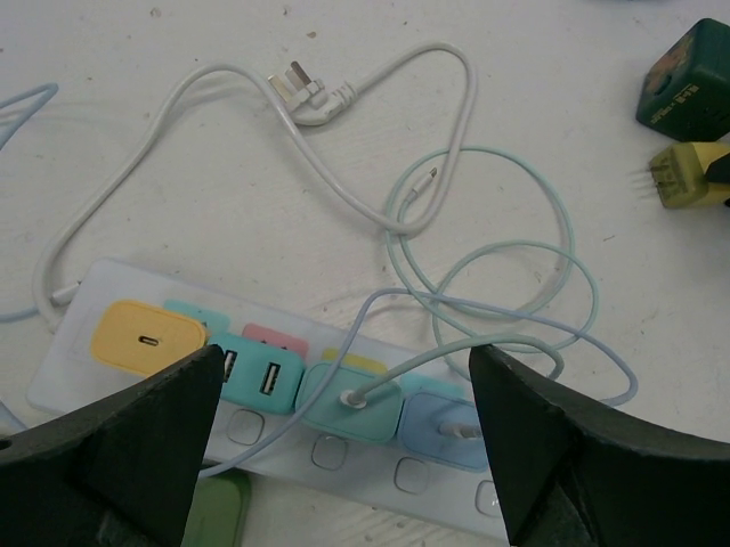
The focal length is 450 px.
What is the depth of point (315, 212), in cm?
27.9
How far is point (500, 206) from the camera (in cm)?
29.9
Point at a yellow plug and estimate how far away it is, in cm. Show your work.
Pixel: (140, 339)
Edge pixels: (138, 373), (158, 308)
Size in pixels = sqrt((158 - 138)^2 + (373 - 308)^2) = 68 px
True size: about 2.7 cm
Depth = focal length * true size / size in pixels = 450 * 2.7 / 68 = 17.9 cm
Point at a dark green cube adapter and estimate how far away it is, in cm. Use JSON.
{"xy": [686, 91], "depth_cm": 29.6}
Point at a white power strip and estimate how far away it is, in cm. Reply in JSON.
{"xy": [379, 475], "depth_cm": 21.4}
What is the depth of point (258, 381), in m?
0.181
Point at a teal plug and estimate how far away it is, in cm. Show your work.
Pixel: (262, 378)
Edge pixels: (242, 405), (259, 343)
Size in pixels = sqrt((259 - 242)^2 + (405 - 343)^2) = 64 px
True size: about 2.5 cm
Depth = focal length * true size / size in pixels = 450 * 2.5 / 64 = 17.6 cm
